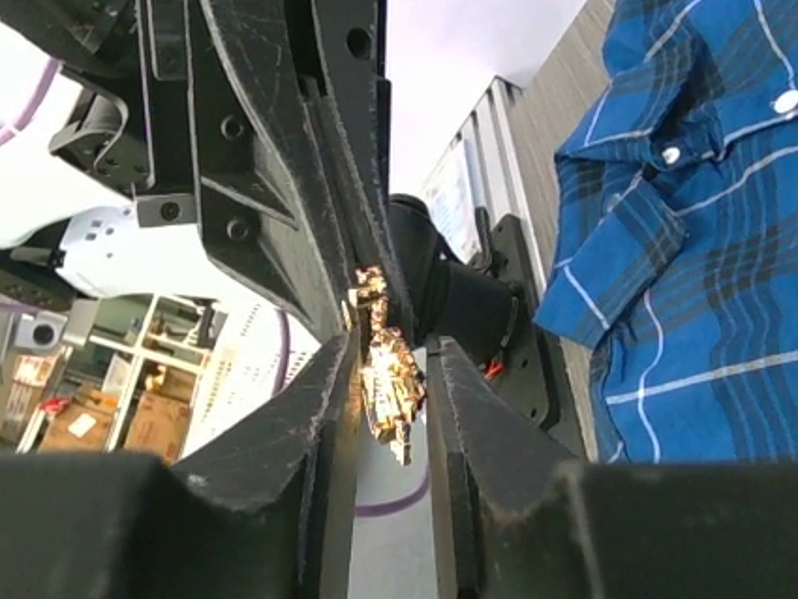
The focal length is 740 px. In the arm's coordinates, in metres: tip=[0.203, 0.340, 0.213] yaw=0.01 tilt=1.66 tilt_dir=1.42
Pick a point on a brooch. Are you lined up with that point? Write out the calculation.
Brooch: pixel (393, 383)
Where the gripper would land, going straight down: (398, 351)
Error right in the image ≈ -0.002 m
Error up in the image ≈ -0.007 m
Image right, in the arm's axes = (cos(yaw), sin(yaw)) = (cos(0.01), sin(0.01)) = (1.000, 0.010)
Image up, in the arm's axes = (-sin(yaw), cos(yaw)) = (-0.010, 1.000)
Move = error right × image right + error up × image up = -0.002 × (1.000, 0.010) + (-0.007) × (-0.010, 1.000) = (-0.002, -0.007) m
Goal = tip + move = (0.203, 0.340) + (-0.002, -0.007) = (0.201, 0.333) m
Distance to move = √((-0.002)² + (-0.007)²) = 0.007 m
Lined up (within 0.02 m)? 0.007 < 0.02, so yes
